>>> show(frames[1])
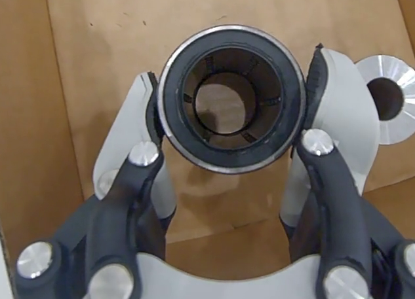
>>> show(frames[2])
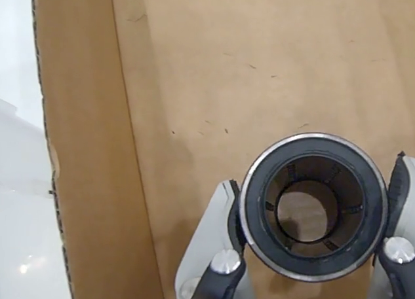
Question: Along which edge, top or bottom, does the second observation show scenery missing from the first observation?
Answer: top

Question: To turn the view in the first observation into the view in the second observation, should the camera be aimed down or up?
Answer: up

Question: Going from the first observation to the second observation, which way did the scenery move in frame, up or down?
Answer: down

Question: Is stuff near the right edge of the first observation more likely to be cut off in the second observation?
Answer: yes

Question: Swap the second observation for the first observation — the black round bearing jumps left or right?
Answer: left

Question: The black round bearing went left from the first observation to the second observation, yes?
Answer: no

